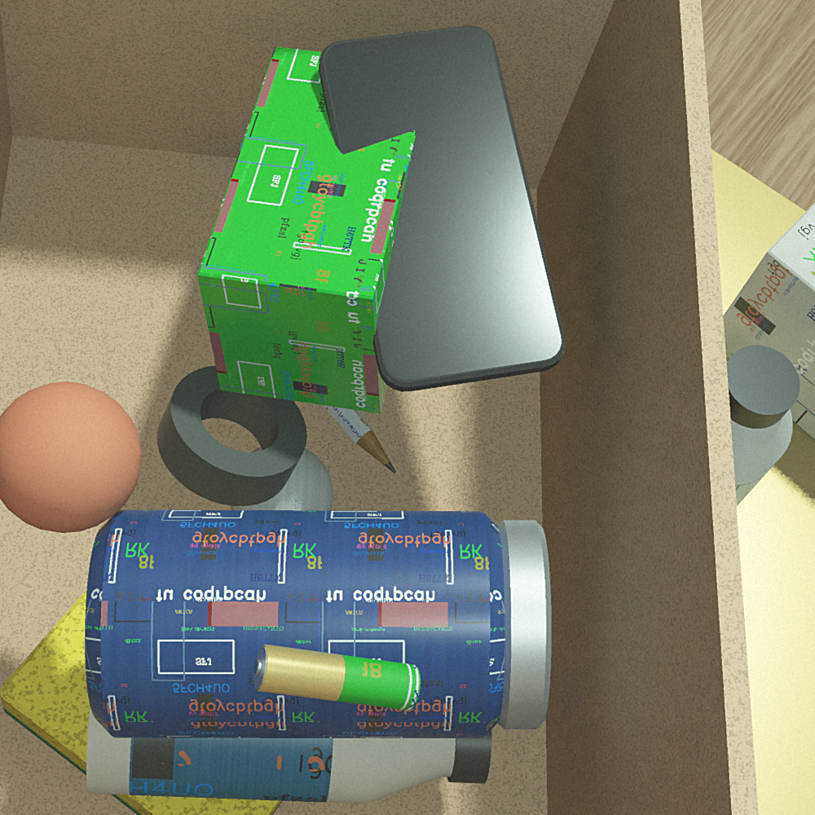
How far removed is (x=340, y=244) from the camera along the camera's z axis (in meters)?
0.60

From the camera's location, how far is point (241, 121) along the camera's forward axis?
0.75 metres

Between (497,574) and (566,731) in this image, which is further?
(566,731)

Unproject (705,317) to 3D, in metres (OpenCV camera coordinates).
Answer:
(0.093, -0.028, 0.525)

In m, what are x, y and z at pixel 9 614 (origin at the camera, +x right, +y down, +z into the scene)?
(-0.159, 0.083, 0.672)

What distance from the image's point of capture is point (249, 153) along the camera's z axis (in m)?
0.63

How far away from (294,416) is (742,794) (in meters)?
0.27

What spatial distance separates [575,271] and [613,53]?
91 mm

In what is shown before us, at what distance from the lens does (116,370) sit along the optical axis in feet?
2.38

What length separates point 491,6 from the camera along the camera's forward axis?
0.68 metres

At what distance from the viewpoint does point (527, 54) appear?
705 millimetres

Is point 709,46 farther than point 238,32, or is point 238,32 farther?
point 709,46

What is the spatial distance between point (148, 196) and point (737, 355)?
0.28 metres

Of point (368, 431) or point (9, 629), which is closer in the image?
point (9, 629)

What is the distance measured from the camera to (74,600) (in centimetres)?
67.8

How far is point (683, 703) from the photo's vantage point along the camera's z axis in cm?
50.9

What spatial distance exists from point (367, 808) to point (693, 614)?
0.21 m
